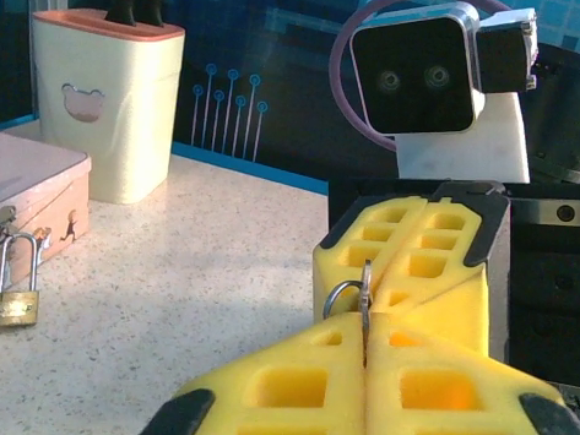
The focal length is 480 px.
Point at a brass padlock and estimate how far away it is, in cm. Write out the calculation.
Position in the image: (12, 309)
Endpoints: (14, 234), (14, 326)
Apparent size = 326 - 234 = 92 px
Physical size ≈ 7.3 cm
Distance = focal length × physical size / apparent size = 480 × 7.3 / 92 = 38.1 cm
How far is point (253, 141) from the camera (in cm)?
78.5
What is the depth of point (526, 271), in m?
0.167
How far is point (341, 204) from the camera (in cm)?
19.3
